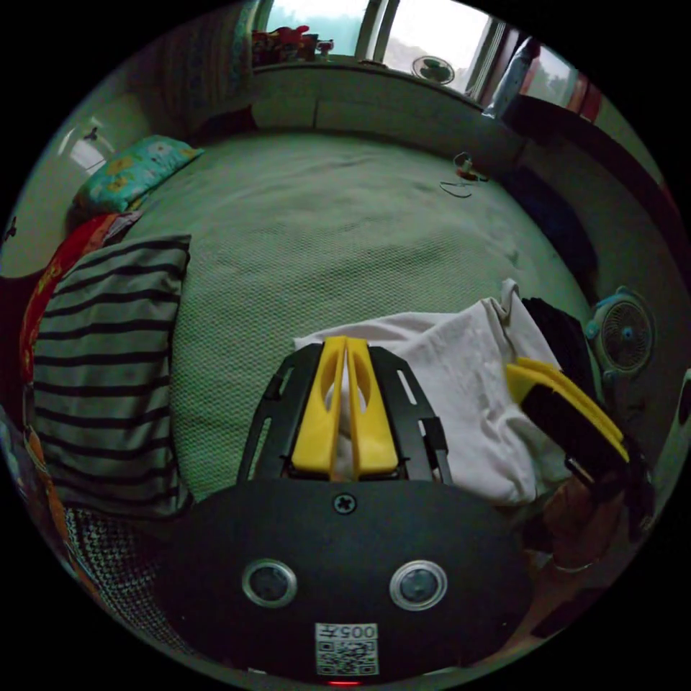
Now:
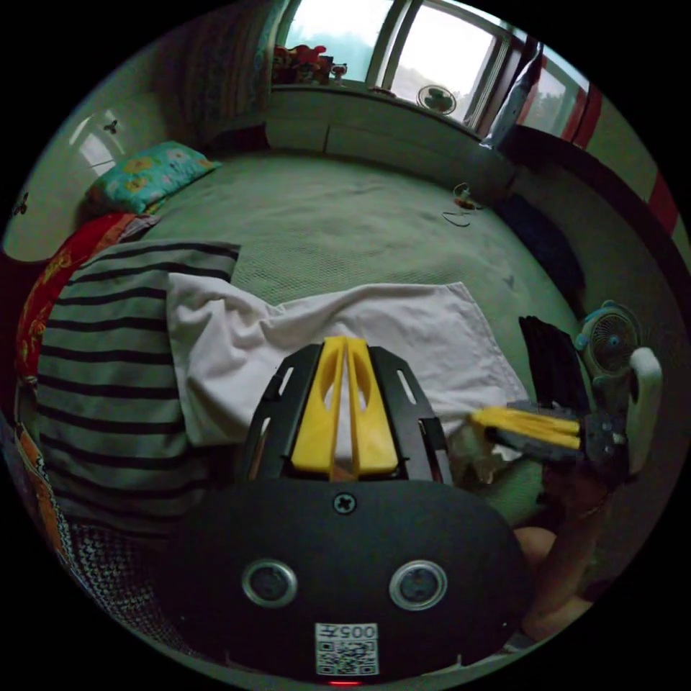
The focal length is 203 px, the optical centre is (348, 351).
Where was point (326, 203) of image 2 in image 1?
[306, 178]
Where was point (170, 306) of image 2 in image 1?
[126, 309]
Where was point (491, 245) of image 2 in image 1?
[495, 218]
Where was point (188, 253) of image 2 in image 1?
[140, 252]
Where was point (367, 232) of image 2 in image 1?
[347, 206]
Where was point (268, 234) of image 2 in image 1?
[238, 217]
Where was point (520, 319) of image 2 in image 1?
[524, 300]
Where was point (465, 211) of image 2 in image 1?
[466, 182]
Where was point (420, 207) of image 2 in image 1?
[415, 178]
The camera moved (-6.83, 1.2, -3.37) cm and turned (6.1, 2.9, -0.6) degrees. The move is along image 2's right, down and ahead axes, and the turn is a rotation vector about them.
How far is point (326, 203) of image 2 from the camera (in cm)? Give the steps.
Match in image 1: (306, 178)
Lens distortion: too large to triangulate
Estimated depth ≈ 50.7 cm
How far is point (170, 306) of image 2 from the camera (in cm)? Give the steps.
Match in image 1: (126, 309)
Lens distortion: too large to triangulate
Estimated depth ≈ 16.8 cm
